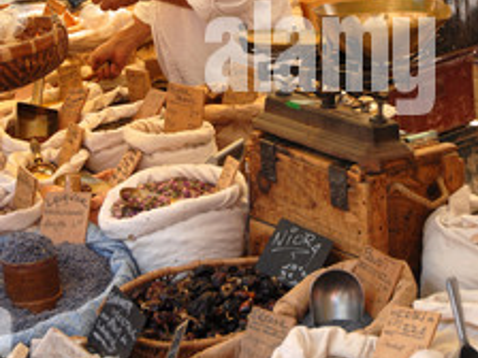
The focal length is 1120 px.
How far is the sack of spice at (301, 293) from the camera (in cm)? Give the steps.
Edge pixels: (275, 314), (408, 265)
Physical span ≈ 25.8 cm
Span in pixels = √((408 − 275)² + (314 − 265)²) = 142 px
Distance = focal length × physical span / span in pixels = 1120 × 25.8 / 142 = 203.5 cm
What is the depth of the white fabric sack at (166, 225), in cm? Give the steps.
Edge pixels: (97, 218), (247, 218)
Physical span ≈ 32.4 cm
Span in pixels = 247 − 97 = 150 px
Distance = focal length × physical span / span in pixels = 1120 × 32.4 / 150 = 241.9 cm
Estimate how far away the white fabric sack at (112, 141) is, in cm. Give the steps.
Edge pixels: (116, 104), (95, 172)
Physical span ≈ 19.1 cm
Span in pixels = √((116 − 95)² + (172 − 104)²) = 71 px
Distance = focal length × physical span / span in pixels = 1120 × 19.1 / 71 = 301.3 cm
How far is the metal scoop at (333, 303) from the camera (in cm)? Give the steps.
Edge pixels: (336, 267), (336, 327)
Physical span ≈ 10.9 cm
Span in pixels = 327 − 267 = 60 px
Distance = focal length × physical span / span in pixels = 1120 × 10.9 / 60 = 203.5 cm
